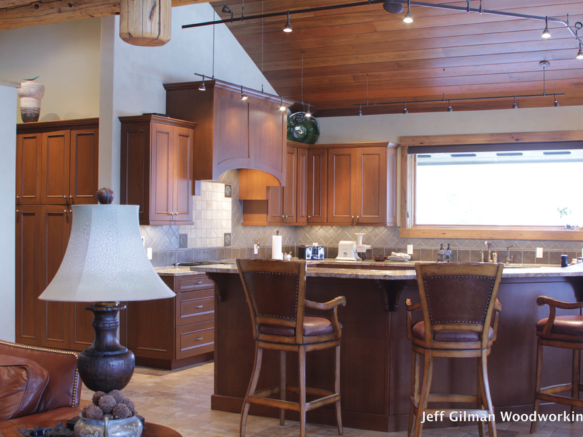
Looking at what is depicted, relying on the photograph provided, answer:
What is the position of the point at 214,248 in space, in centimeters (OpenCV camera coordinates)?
(-83, 33, 691)

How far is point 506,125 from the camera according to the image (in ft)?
24.6

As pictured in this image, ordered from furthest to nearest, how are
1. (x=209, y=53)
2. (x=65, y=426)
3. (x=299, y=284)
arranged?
(x=209, y=53) > (x=299, y=284) > (x=65, y=426)

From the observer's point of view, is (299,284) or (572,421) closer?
(299,284)

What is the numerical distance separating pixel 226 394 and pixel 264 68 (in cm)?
443

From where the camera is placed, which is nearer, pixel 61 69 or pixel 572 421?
pixel 572 421

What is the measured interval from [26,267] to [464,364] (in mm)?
4290

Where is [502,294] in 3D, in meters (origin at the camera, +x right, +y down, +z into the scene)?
(1.41, 0.51, 4.20)

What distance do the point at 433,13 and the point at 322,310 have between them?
345 cm

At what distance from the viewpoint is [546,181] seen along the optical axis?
296 inches

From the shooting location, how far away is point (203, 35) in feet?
22.4

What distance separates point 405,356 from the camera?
401 centimetres

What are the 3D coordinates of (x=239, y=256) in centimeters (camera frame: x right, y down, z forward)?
(-60, 44, 728)

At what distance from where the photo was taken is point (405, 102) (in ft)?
24.8

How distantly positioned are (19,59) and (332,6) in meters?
3.58

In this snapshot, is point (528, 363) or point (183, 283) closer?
point (528, 363)

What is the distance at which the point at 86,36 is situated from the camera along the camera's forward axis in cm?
645

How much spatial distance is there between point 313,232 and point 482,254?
7.37 feet

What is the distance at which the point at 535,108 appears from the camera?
24.1 ft

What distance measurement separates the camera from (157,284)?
2198 mm

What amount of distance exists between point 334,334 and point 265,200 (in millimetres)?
3761

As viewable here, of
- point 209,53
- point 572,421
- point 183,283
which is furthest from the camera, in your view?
point 209,53

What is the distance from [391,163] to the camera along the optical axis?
25.6ft
